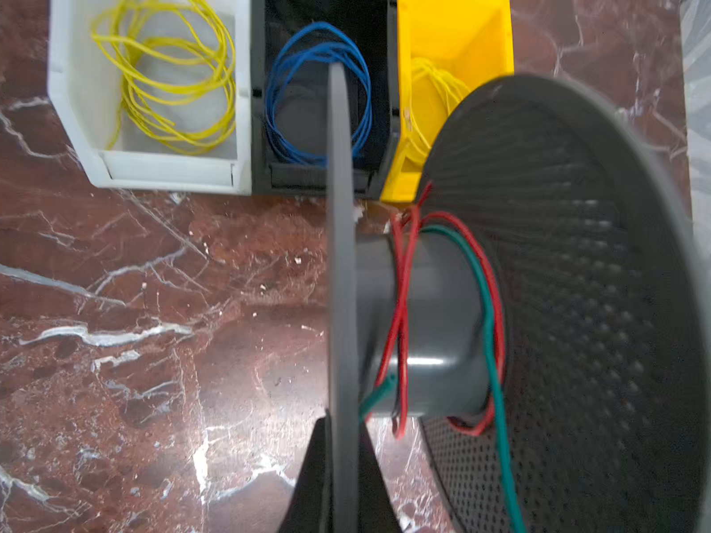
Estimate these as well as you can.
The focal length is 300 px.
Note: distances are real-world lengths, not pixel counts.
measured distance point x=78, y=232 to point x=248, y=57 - 19.8 centimeters
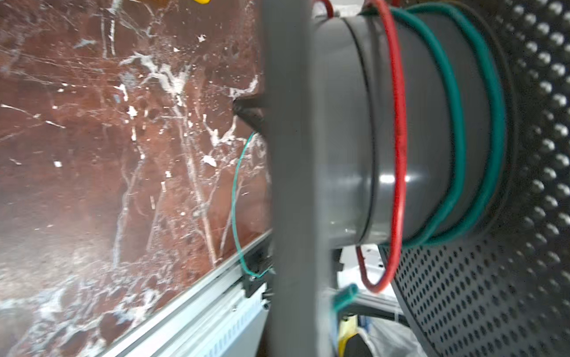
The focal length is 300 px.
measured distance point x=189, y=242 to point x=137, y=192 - 10.6 centimeters
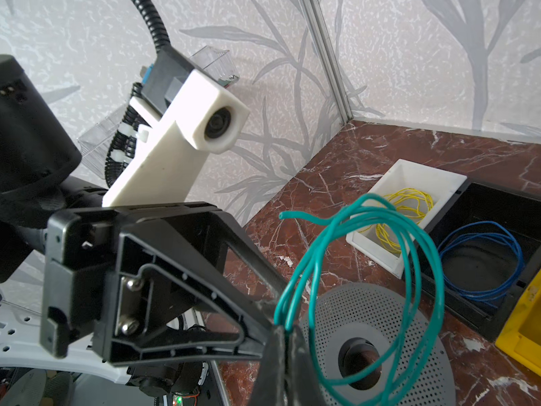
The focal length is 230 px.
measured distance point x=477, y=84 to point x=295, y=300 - 61.5 centimeters
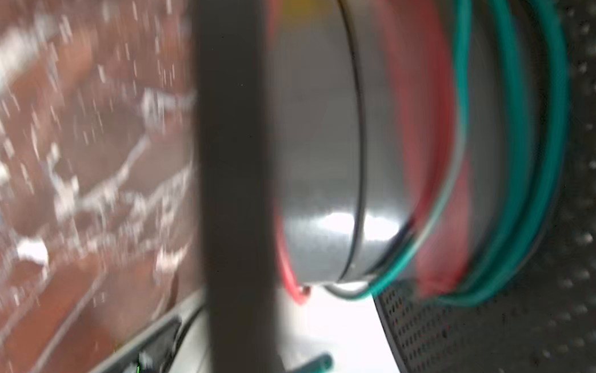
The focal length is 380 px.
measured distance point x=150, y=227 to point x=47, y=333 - 10.6 centimeters
